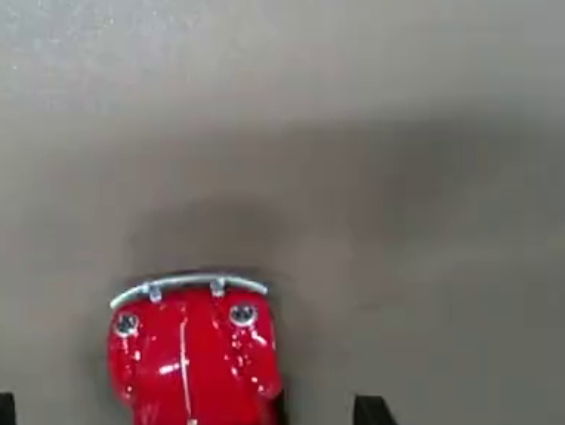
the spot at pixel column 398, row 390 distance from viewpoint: 6.7in.
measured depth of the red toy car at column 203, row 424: 5.6in.
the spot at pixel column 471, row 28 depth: 5.9in.
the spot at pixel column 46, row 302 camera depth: 6.5in.
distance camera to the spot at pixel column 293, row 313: 6.5in.
